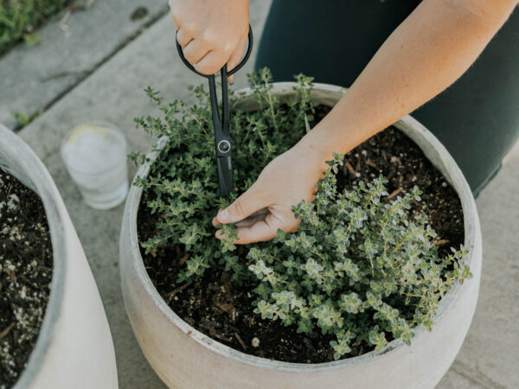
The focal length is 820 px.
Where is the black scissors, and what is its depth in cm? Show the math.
Location: (225, 120)
Edges: (225, 196), (249, 25)
Size in pixels = √((249 − 225)² + (196 − 25)²) = 173 px
Physical size ≈ 17.8 cm
Distance from the camera = focal length × physical size ÷ size in pixels = 820 × 17.8 ÷ 173 = 84.4 cm
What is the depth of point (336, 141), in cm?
83.1
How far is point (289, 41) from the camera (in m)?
1.079
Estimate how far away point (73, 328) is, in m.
0.648
